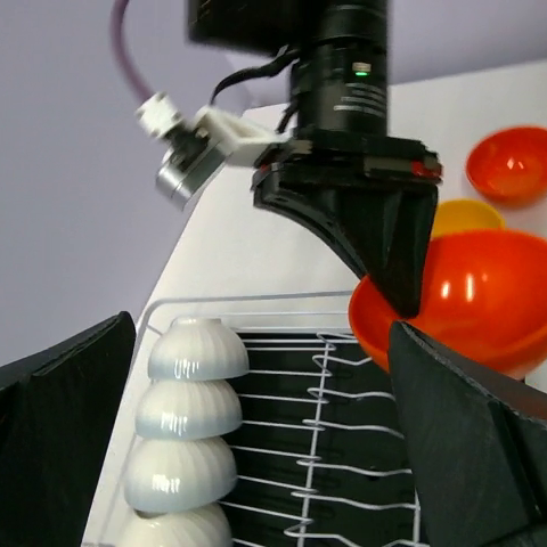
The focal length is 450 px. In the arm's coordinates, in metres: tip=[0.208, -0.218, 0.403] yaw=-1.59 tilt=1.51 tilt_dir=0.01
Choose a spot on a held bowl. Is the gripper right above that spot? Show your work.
Held bowl: pixel (473, 296)
Where the gripper would land: (460, 502)
Offset right in the image: about 0.065 m
Offset up in the image: about 0.072 m
Image right, in the arm's axes = (cos(yaw), sin(yaw)) = (cos(-1.59), sin(-1.59)) = (-0.019, -1.000)
Image up, in the arm's axes = (-sin(yaw), cos(yaw)) = (1.000, -0.019)
Move = offset right * image right + offset up * image up = 0.065 * (-0.019, -1.000) + 0.072 * (1.000, -0.019) = (0.071, -0.066) m
New position = tip + move = (0.208, -0.218) + (0.071, -0.066) = (0.279, -0.284) m
Distance to move = sqrt(0.071^2 + (-0.066)^2) = 0.097 m
Lined up (within 0.02 m)? 0.097 >= 0.02, so no
